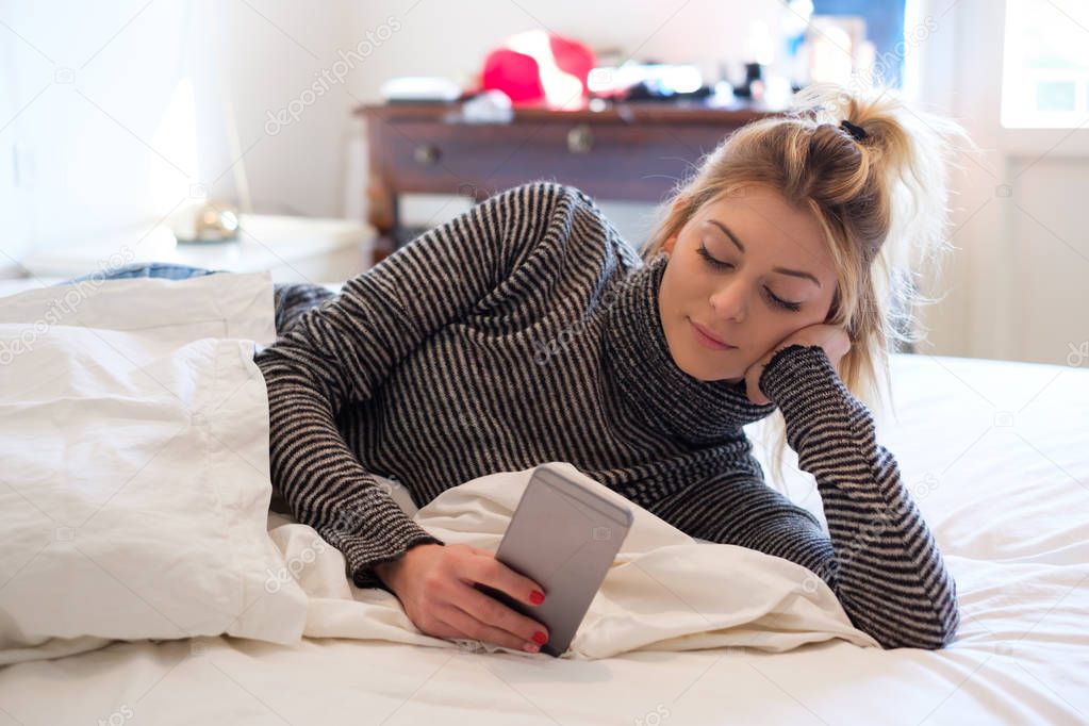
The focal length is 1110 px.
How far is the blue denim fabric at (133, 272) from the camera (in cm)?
126.7
